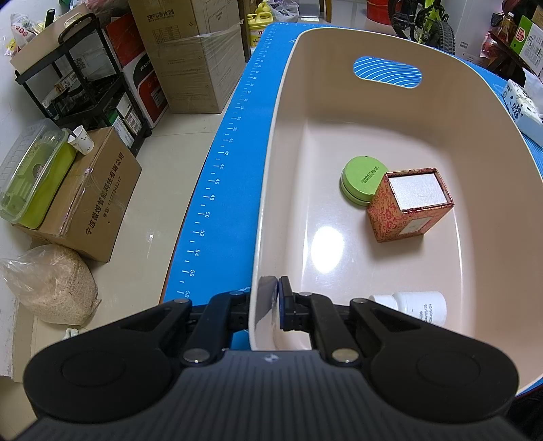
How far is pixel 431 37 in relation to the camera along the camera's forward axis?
569 millimetres

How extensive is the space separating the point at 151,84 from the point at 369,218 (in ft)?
3.344

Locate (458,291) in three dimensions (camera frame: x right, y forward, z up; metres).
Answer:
(0.174, 0.184, -0.066)

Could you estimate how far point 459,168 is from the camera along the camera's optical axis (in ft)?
0.727

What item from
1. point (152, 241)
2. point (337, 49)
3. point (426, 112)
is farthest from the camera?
point (152, 241)

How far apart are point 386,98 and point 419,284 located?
0.682 feet

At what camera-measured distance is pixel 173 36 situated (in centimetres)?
63.2

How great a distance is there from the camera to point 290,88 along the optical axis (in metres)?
0.162

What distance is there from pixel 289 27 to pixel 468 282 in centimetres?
56.9

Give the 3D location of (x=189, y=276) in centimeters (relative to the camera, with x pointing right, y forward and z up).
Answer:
(-7.5, 21.1, -4.9)

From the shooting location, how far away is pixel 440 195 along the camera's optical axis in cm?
16.8

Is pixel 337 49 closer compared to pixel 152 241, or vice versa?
pixel 337 49

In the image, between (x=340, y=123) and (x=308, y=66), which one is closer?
(x=308, y=66)

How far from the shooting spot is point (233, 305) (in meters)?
0.093

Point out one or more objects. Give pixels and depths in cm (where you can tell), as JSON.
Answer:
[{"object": "black shelf", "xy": [85, 78]}, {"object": "beige plastic basin", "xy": [272, 190]}, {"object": "green round tin", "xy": [361, 185], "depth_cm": 21.8}, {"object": "white bottle", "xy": [416, 305], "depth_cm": 14.7}, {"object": "red patterned square box", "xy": [412, 205], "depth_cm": 16.7}]

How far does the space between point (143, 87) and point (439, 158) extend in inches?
40.00

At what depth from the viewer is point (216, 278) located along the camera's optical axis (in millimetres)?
210

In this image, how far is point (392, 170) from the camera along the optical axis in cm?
25.0
